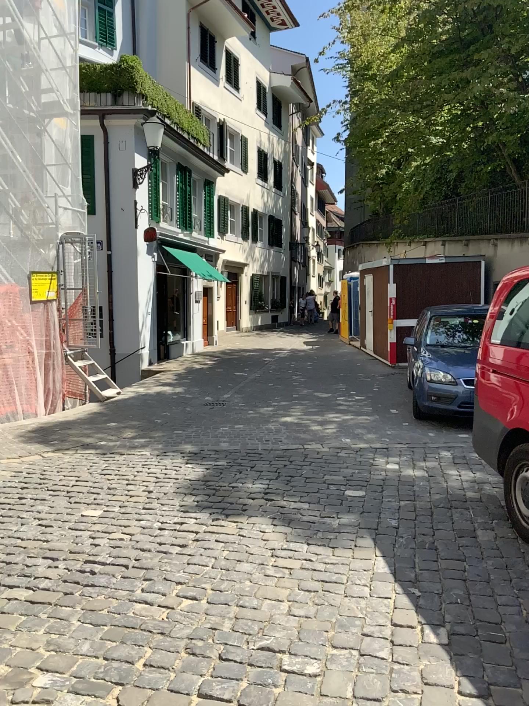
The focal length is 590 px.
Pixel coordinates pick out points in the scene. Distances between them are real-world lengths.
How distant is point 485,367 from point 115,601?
3118 millimetres

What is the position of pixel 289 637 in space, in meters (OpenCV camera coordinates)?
(0.11, 1.33, 2.74)

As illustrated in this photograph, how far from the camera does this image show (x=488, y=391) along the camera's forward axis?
4.43 meters

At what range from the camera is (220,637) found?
107 inches

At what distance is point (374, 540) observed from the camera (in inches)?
153

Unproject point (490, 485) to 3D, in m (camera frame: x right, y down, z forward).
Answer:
(1.87, 1.12, 4.90)

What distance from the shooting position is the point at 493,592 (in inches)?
124

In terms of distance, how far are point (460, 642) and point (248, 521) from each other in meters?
1.83

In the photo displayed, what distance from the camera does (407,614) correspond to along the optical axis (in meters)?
2.91

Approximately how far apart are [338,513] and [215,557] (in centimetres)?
116

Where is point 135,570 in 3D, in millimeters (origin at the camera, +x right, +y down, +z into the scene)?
(-748, 1259, 3375)

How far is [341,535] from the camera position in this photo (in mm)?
3986

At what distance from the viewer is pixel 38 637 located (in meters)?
2.67

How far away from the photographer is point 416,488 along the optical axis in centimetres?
485

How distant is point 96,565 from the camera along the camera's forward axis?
344 cm
